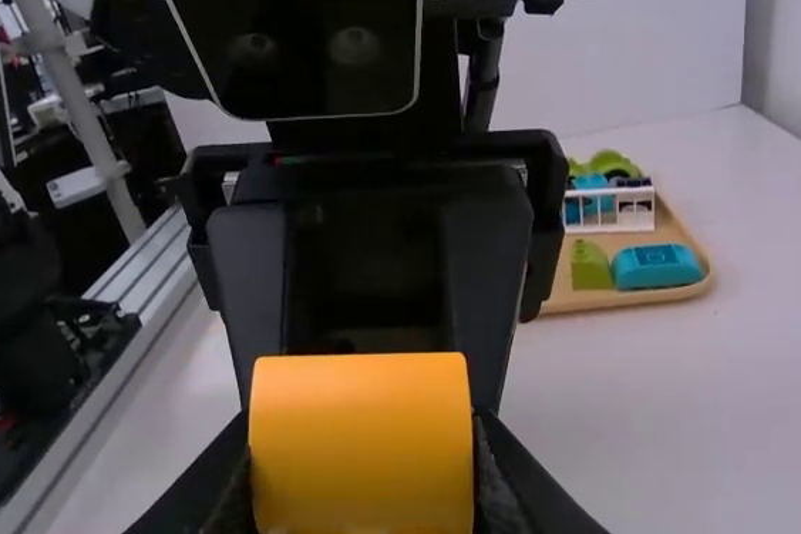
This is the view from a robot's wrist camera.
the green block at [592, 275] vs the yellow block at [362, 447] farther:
the green block
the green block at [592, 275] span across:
31 millimetres
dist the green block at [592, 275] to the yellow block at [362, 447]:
427 millimetres
